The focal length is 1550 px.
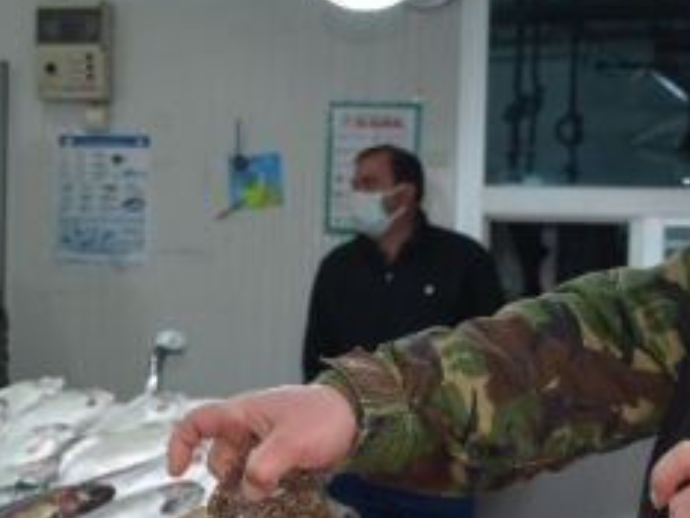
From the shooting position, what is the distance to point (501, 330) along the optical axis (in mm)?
1965

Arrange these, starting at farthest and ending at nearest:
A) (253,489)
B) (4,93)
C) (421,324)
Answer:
(4,93), (421,324), (253,489)

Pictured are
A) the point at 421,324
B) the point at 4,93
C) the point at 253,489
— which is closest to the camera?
the point at 253,489

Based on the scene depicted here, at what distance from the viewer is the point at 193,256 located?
8.18 meters

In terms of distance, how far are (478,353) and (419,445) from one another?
0.14 metres

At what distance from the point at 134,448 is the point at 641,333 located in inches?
79.3

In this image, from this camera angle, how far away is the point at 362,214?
6193 millimetres

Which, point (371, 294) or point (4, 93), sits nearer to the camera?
point (371, 294)

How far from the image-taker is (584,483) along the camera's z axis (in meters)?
6.14

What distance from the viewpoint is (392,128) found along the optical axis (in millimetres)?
7966

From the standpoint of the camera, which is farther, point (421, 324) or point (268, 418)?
point (421, 324)

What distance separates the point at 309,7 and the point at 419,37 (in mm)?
600

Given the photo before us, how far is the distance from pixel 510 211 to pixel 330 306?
6.21 feet

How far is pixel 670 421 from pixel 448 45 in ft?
20.0

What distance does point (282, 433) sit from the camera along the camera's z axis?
167 cm

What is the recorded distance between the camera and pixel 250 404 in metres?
1.72

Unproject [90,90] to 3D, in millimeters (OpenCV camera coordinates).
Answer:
(-1337, -881, 8141)

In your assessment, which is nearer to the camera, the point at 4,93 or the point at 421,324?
the point at 421,324

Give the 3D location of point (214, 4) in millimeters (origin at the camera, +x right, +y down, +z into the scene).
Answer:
(-686, -1323, 8192)

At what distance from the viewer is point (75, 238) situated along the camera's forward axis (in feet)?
27.2

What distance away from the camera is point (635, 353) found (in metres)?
2.03

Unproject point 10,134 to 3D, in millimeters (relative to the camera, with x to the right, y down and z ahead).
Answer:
(-1811, -671, 8363)

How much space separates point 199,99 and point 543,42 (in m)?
1.79
